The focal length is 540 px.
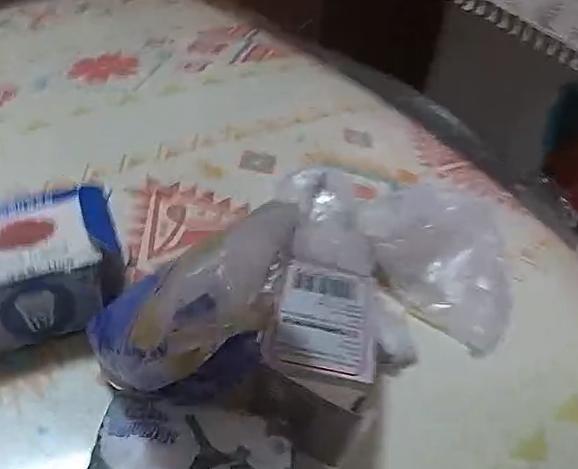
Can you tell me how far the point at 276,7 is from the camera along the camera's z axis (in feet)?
4.91

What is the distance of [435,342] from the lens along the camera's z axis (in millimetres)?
210

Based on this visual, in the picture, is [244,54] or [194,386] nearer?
[194,386]

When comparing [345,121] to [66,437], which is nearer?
[66,437]

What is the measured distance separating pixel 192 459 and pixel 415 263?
0.15 metres

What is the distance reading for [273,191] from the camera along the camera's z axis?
26.9cm

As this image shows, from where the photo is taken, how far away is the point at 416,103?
14.80 inches

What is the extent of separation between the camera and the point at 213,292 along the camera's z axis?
0.343ft

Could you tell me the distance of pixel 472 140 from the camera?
1.163ft

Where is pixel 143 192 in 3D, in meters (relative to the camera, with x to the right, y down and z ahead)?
(-0.069, -0.022, 0.255)

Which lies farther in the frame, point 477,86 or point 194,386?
point 477,86

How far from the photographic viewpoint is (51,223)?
0.598 feet

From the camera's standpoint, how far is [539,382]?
0.20m

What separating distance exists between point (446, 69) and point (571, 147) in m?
0.64

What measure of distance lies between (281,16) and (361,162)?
1.33 m

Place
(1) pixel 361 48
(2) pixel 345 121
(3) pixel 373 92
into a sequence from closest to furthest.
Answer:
(2) pixel 345 121 < (3) pixel 373 92 < (1) pixel 361 48

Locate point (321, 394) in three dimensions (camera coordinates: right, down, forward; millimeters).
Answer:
(9, 42, 138)

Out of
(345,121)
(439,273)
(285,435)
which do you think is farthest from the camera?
(345,121)

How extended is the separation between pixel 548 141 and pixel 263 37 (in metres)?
1.06

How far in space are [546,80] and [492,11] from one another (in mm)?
517

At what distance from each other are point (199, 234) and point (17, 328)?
93mm

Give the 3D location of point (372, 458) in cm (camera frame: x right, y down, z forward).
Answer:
(2.9, 7.2, 16.5)

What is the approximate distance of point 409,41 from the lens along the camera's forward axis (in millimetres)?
1631
